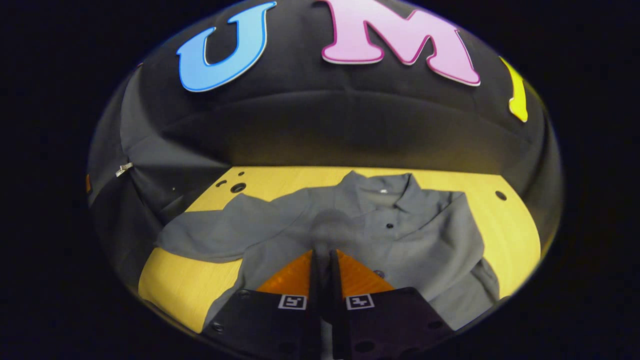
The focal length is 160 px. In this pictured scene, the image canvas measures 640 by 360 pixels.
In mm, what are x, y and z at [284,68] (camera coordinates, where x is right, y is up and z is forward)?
(-75, 271, 242)

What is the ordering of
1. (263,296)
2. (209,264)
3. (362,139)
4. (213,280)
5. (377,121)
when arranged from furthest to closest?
(362,139) → (377,121) → (209,264) → (213,280) → (263,296)

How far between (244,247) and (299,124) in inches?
13.25

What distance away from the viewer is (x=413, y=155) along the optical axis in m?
0.39

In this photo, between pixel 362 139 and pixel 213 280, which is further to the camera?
pixel 362 139

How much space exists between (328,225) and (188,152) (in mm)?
549

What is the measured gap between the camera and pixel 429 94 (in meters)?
0.24

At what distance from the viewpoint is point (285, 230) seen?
0.30m

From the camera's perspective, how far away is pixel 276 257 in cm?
23.8

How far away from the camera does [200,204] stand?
447 mm

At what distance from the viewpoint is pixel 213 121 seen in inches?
13.73

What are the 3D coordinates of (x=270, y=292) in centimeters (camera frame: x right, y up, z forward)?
(-3.0, -7.2, 6.9)

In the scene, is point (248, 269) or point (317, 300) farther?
point (248, 269)

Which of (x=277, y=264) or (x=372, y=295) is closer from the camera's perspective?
(x=372, y=295)

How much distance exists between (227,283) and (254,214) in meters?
0.19

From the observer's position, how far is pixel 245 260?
0.23m

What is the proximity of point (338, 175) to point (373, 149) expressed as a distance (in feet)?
0.43

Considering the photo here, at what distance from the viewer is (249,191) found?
0.44 meters

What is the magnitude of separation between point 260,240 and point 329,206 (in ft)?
0.56

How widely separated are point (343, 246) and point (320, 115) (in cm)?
31.3

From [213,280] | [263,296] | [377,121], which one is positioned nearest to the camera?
[263,296]

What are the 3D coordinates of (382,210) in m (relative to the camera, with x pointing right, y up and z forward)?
(0.134, -0.065, 0.326)

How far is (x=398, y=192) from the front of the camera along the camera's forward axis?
0.36 m
